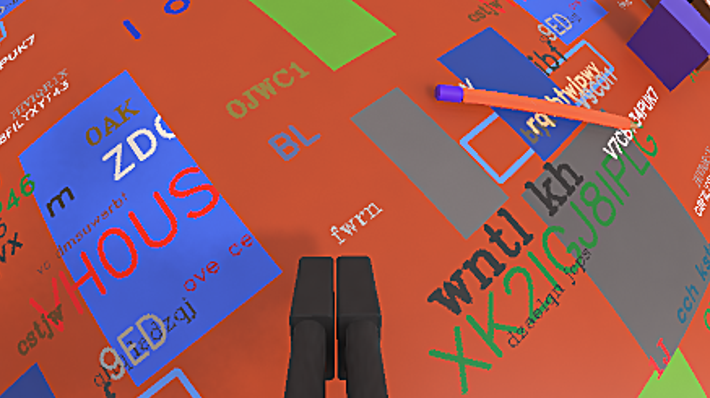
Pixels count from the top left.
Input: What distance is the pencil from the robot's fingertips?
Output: roughly 137 mm
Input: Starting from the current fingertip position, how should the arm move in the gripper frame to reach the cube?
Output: right 218 mm, then up 118 mm, then forward 94 mm
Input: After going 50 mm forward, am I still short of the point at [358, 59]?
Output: yes
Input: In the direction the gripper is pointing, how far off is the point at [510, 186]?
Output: roughly 53 mm
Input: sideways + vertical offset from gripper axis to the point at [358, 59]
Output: right 12 mm, then up 76 mm
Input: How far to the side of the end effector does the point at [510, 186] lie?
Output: right 80 mm
